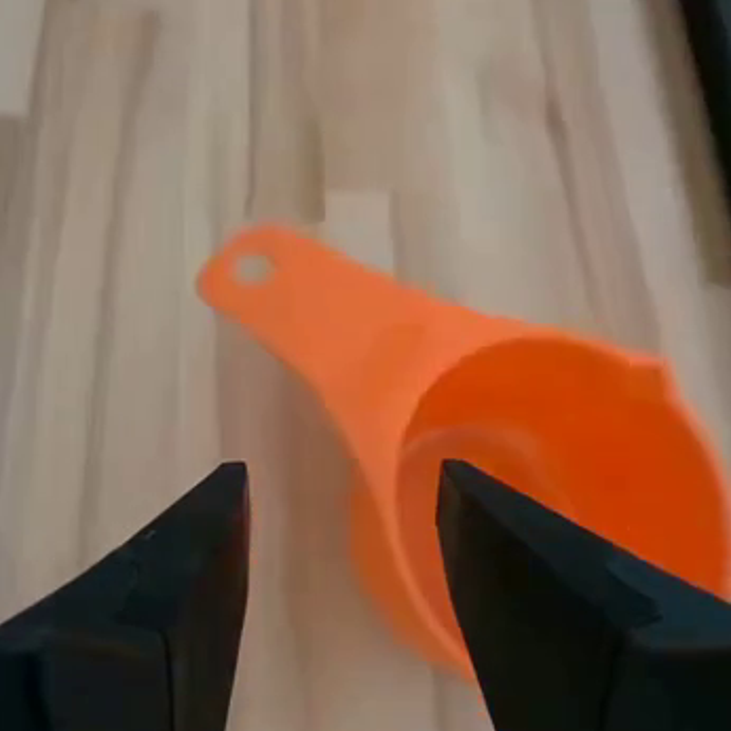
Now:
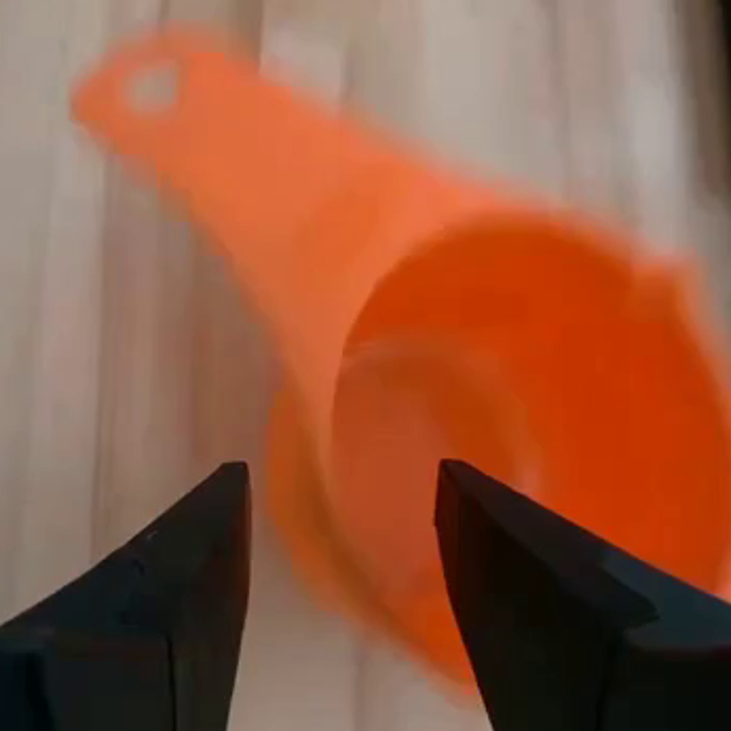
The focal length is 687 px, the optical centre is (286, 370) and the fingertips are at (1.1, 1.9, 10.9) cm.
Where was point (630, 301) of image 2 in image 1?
[626, 386]
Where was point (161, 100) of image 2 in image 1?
[259, 277]
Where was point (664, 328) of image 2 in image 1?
[658, 405]
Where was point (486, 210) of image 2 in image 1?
[503, 330]
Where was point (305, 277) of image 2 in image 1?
[370, 396]
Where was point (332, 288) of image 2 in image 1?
[391, 402]
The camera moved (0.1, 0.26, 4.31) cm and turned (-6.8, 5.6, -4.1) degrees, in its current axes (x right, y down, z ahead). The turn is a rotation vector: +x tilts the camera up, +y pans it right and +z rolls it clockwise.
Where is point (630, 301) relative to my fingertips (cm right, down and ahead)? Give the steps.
Same point in image 1: (626, 386)
Lens distortion: small
Corrected for the turn = (626, 386) rotated by (6.8, -5.6, 4.1) degrees = (548, 326)
Parallax in x = 548 - 630 = -82 px
Pixels from centre = 548 - 286 = 262 px
Depth = (focal length * move right - pixels from centre * move ahead) / parallax = (687 * 0.1 - 262 * 4.31) / (-82) = (68.7 - 1129.22) / (-82) = -1060.52 / (-82) = 12.9 cm
Right of the camera = (x - centre x) * depth / focal length = (630 - 286) * 12.9 / 687 = 6.5 cm
Down from the camera = (y - centre y) * depth / focal length = (301 - 370) * 12.9 / 687 = -1.3 cm
From the fingertips = (right, down, depth) - fingertips = (6.5, -1.3, 12.9) - (1.1, 1.9, 10.9) = (5.4, -3.2, 2.0) cm
Would the fingertips close on that exact spot? no
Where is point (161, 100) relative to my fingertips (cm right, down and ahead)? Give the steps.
Same point in image 1: (259, 277)
Lens distortion: small
Corrected for the turn = (259, 277) rotated by (6.8, -5.6, 4.1) degrees = (200, 187)
Parallax in y = 187 - 100 = 87 px
Pixels from centre = 187 - 370 = -183 px
Depth = (focal length * move down - pixels from centre * move ahead) / parallax = (687 * 0.26 - (-183) * 4.31) / 87 = (178.62 - (-788.73)) / 87 = 967.35 / 87 = 11.1 cm
Right of the camera = (x - centre x) * depth / focal length = (161 - 286) * 11.1 / 687 = -2.0 cm
Down from the camera = (y - centre y) * depth / focal length = (100 - 370) * 11.1 / 687 = -4.4 cm
From the fingertips = (right, down, depth) - fingertips = (-2.0, -4.4, 11.1) - (1.1, 1.9, 10.9) = (-3.1, -6.3, 0.2) cm
Would the fingertips close on that exact spot? no
